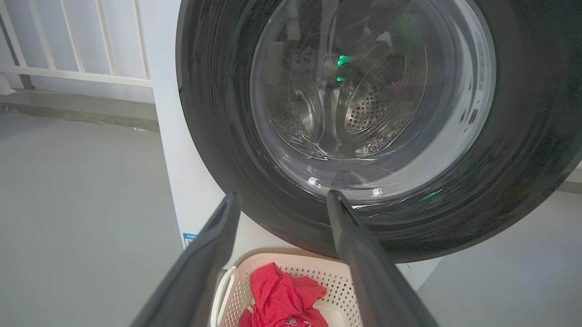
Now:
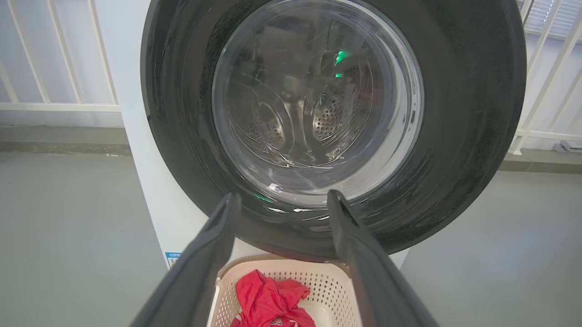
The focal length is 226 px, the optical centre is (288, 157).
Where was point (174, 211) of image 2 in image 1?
[197, 193]
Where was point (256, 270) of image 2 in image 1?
[273, 263]
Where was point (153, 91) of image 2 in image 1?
[187, 63]
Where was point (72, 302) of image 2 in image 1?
[90, 270]
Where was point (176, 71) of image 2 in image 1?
[213, 43]
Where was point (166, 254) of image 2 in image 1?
[184, 235]
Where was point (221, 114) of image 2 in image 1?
[255, 96]
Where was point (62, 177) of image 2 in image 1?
[91, 146]
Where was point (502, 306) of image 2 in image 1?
out of view
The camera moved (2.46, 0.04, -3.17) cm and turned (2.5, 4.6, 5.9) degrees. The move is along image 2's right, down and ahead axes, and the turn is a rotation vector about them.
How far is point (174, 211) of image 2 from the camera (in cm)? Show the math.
In image 1: (197, 193)
Lens distortion: small
Without the rotation = (197, 193) rotated by (-2.5, -4.6, -5.9) degrees = (179, 215)
Shift in x = 179 - 174 = 5 px, too small to triangulate
Depth ≈ 43.2 cm
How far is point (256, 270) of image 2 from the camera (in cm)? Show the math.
In image 1: (273, 263)
Lens distortion: small
Without the rotation = (273, 263) rotated by (-2.5, -4.6, -5.9) degrees = (266, 278)
Shift in x = 266 - 256 = 10 px
Pixels from centre = 266 - 288 = -22 px
Depth = (focal length × move right - pixels from centre × move ahead) / shift = (226 × 2.46 - (-22) × (-3.17)) / 10 = (555.96 - 69.74) / 10 = 486.22 / 10 = 48.6 cm
